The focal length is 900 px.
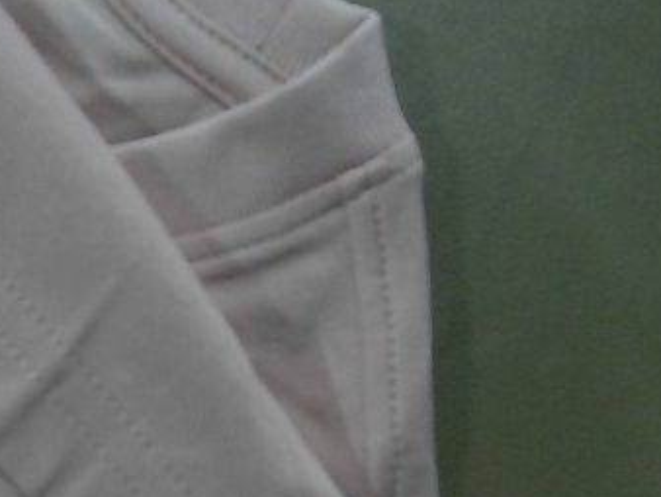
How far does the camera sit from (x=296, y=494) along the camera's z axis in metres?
0.138

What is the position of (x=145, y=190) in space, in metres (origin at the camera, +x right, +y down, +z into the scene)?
(-0.029, -0.009, 0.138)

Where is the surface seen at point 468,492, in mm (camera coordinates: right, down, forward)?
(21, 38, 142)

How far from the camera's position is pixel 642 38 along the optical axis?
14.9cm

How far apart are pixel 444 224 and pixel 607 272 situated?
0.026 metres

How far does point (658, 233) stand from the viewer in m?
0.147

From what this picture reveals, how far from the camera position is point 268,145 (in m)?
0.140

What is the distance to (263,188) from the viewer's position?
14.0 centimetres

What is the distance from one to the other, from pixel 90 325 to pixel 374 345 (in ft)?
0.144

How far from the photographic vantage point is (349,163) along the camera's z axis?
14.1 cm

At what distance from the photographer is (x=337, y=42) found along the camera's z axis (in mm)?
142

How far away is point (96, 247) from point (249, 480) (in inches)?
1.68

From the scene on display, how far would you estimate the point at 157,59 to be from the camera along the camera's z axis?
5.49 inches

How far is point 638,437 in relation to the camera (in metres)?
0.146

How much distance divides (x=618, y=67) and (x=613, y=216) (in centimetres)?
2.3

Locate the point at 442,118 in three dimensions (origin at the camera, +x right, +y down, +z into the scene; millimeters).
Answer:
(17, -20, 144)

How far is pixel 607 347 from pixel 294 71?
65 millimetres

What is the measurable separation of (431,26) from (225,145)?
3.7 centimetres
